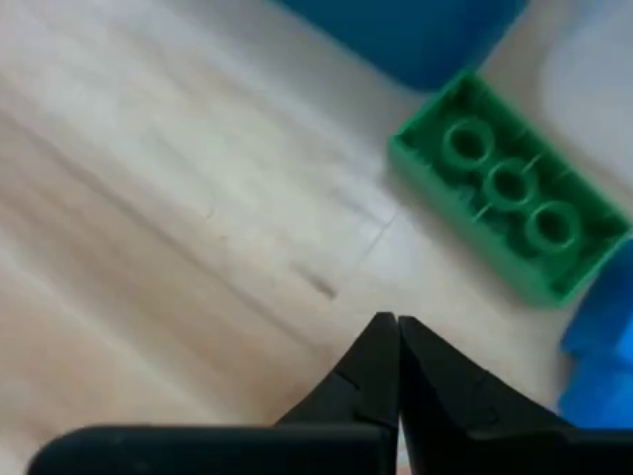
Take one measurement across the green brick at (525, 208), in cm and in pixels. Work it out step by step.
Actual size ~ 6.4 cm
Endpoints: (423, 106), (593, 276)
Size in pixels = sqrt((593 - 423)**2 + (276 - 106)**2) = 240 px
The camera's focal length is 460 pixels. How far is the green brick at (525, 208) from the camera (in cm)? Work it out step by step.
Distance = focal length * actual size / size in pixels = 460 * 6.4 / 240 = 12.3 cm
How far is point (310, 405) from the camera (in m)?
0.064
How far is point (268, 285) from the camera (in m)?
0.142
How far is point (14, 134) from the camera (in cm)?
14.8
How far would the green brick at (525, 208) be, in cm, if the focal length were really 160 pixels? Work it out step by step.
Distance = focal length * actual size / size in pixels = 160 * 6.4 / 240 = 4.3 cm
